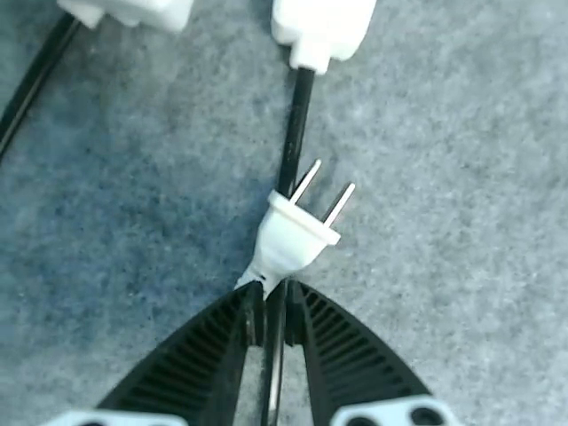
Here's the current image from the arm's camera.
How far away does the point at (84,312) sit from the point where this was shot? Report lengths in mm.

125 mm

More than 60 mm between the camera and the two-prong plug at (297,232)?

yes

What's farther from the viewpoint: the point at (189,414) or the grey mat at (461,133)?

the grey mat at (461,133)

